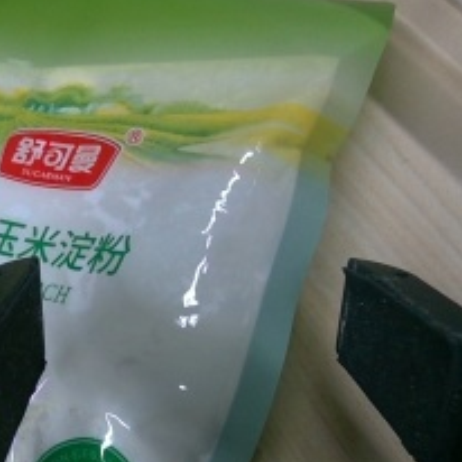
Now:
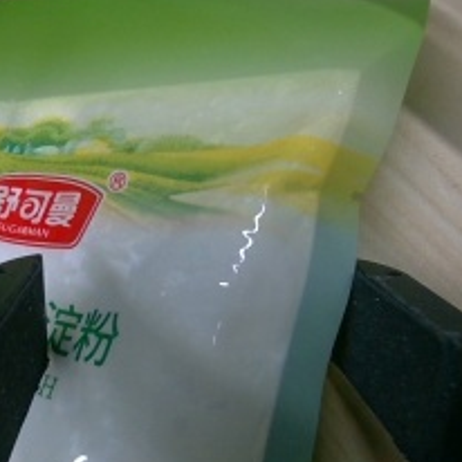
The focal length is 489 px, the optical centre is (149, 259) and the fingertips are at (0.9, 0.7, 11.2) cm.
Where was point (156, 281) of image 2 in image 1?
[165, 211]
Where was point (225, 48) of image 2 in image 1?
[230, 33]
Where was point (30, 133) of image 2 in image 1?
[54, 95]
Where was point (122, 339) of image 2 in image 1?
[132, 254]
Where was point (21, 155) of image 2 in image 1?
[45, 114]
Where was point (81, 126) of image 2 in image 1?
[102, 91]
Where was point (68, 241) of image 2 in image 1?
[88, 183]
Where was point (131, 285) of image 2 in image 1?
[141, 215]
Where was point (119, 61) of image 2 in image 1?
[139, 39]
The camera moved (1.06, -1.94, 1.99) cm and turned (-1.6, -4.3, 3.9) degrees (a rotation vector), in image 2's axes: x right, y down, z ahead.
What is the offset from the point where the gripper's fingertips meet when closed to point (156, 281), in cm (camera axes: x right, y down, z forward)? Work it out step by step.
Match in image 1: (165, 211)
Lens distortion: small
Corrected for the turn = (165, 211) rotated by (1.6, 4.3, -3.9) degrees = (198, 195)
Shift in y = 195 - 281 = -86 px
Pixels from centre = 195 - 259 = -64 px
Depth = (focal length * move down - pixels from centre * move ahead) / shift = (489 * (-1.94) - (-64) * 1.99) / (-86) = (-948.66 - (-127.36)) / (-86) = -821.3 / (-86) = 9.5 cm
Right of the camera = (x - centre x) * depth / focal length = (156 - 149) * 9.5 / 489 = 0.1 cm
Down from the camera = (y - centre y) * depth / focal length = (281 - 259) * 9.5 / 489 = 0.4 cm
Offset = (right, down, depth) - fingertips = (0.1, 0.4, 9.5) - (0.9, 0.7, 11.2) = (-0.8, -0.3, -1.7) cm
Between the fingers? yes
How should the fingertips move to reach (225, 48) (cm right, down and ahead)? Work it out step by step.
Match in image 1: (230, 33)
Lens distortion: small
Corrected for the turn = (230, 33) rotated by (1.6, 4.3, -3.9) degrees = (253, 6)
Shift in y = 6 - 48 = -42 px
Pixels from centre = 6 - 259 = -253 px
Depth = (focal length * move down - pixels from centre * move ahead) / shift = (489 * (-1.94) - (-253) * 1.99) / (-42) = (-948.66 - (-503.47)) / (-42) = -445.19 / (-42) = 10.6 cm
Right of the camera = (x - centre x) * depth / focal length = (225 - 149) * 10.6 / 489 = 1.6 cm
Down from the camera = (y - centre y) * depth / focal length = (48 - 259) * 10.6 / 489 = -4.6 cm
Offset = (right, down, depth) - fingertips = (1.6, -4.6, 10.6) - (0.9, 0.7, 11.2) = (0.7, -5.3, -0.6) cm
Between the fingers? no
